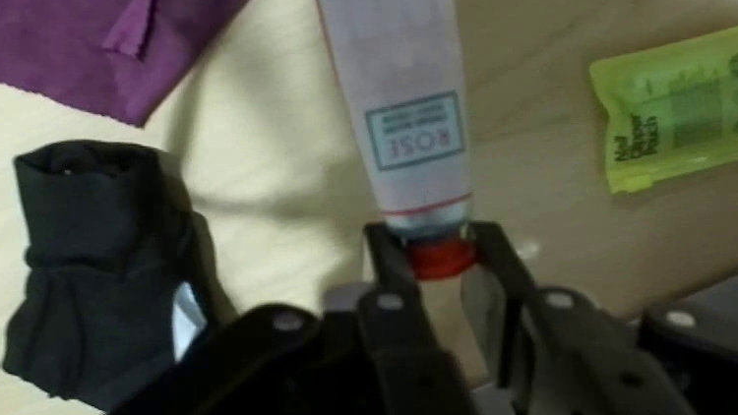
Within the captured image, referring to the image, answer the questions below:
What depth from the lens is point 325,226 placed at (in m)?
0.351

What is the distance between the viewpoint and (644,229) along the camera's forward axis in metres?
0.358

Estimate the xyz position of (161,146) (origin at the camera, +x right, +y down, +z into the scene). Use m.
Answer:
(-0.098, -0.029, 0.334)

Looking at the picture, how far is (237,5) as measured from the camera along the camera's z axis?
1.014ft

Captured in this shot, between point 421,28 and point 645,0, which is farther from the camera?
point 645,0

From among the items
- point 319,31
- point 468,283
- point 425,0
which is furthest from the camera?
point 319,31

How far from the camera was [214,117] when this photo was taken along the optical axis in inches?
13.00

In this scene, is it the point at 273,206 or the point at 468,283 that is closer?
the point at 468,283

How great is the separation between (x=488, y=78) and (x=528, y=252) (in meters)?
0.089

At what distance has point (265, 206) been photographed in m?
0.348

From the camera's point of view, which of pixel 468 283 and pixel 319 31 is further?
pixel 319 31

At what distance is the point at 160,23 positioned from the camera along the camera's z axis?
310 mm

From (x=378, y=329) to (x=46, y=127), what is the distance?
0.874 ft

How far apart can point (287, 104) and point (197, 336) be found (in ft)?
0.392

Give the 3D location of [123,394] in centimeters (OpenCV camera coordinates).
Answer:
(-12.3, 9.4, 35.3)

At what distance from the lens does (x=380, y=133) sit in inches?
5.81

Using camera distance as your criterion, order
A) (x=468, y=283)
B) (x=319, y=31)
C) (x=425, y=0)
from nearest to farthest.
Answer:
1. (x=425, y=0)
2. (x=468, y=283)
3. (x=319, y=31)

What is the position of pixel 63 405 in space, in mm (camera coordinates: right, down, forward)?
(-171, 111, 392)

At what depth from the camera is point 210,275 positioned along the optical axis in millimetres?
361

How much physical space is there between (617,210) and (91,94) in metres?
0.252

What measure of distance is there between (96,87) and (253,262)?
11.2 centimetres

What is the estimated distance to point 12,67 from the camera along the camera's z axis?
316mm

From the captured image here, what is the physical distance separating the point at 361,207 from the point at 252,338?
234 mm
